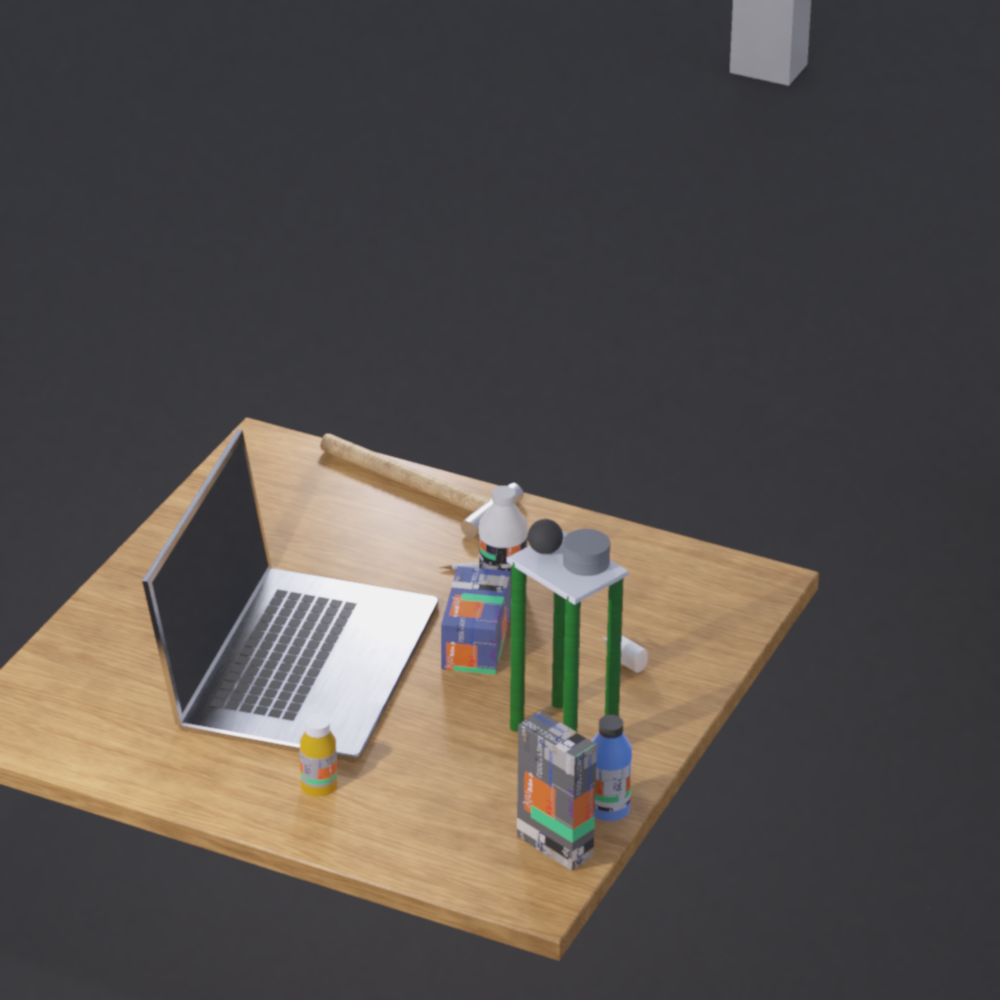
Q1. What depth does the camera see the laptop seen at (270, 628) at? Round it.
A1. Approximately 4.9 metres

Q2. in the picture how much farther away the spot at (655, 842) is than the box seen at (556, 790)
Round it.
A2. Approximately 1.2 metres

Q3. Find the depth of the ball seen at (545, 536). Round it.
A3. Approximately 4.6 metres

